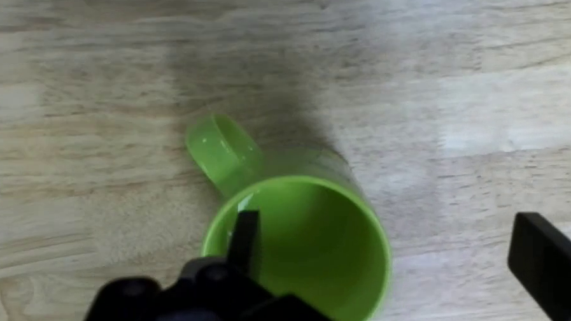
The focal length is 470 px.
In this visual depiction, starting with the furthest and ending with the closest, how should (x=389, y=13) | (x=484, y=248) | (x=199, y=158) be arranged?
(x=484, y=248)
(x=389, y=13)
(x=199, y=158)

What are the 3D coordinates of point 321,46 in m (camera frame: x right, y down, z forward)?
(0.022, -0.068, 0.277)

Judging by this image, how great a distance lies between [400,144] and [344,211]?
5.6 centimetres

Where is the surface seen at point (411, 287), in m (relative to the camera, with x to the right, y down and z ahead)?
(0.085, 0.086, 0.310)

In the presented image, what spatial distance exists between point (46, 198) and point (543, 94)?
0.316m

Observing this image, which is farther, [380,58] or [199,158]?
[380,58]

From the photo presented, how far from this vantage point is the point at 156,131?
0.952ft

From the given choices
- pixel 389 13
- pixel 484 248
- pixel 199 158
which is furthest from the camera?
pixel 484 248

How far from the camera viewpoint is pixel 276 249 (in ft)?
0.963

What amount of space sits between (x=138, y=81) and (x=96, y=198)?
80mm

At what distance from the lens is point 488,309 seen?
1.025 feet

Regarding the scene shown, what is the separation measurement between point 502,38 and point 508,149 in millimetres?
68

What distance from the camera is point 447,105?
11.15 inches

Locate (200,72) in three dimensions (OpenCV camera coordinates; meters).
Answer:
(-0.051, -0.052, 0.282)

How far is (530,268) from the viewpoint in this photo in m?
0.144

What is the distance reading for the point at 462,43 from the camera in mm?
275

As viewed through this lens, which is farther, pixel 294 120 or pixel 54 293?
pixel 54 293

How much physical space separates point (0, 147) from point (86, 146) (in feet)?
0.171

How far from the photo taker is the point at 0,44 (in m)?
0.281

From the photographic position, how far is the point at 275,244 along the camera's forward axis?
0.295 m

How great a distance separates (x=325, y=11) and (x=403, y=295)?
19.0 centimetres

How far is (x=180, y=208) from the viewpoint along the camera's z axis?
301 millimetres

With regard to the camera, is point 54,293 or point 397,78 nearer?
point 397,78
